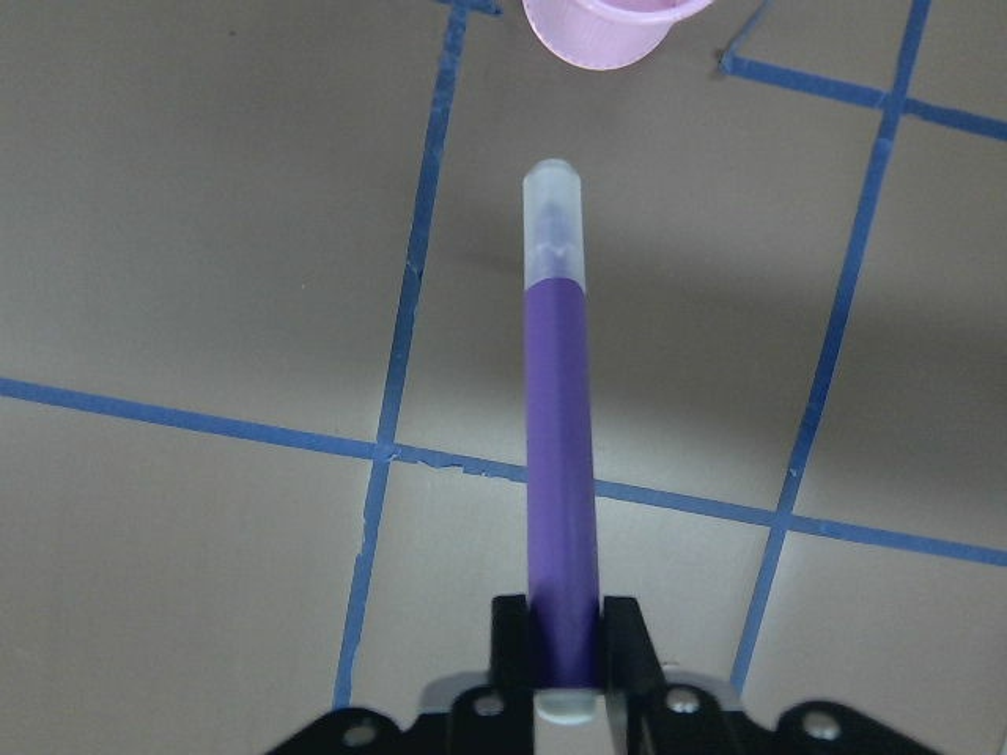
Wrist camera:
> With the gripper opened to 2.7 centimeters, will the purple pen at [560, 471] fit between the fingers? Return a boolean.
True
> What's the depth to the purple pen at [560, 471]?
168 millimeters
